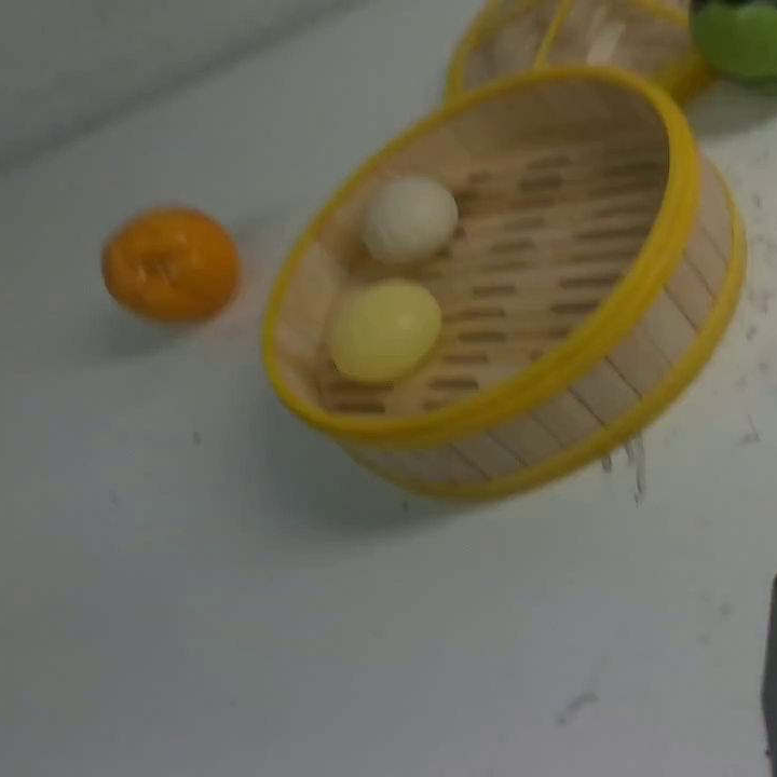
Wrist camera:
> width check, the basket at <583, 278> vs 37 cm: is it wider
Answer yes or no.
No
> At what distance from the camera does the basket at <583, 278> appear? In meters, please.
0.424 m
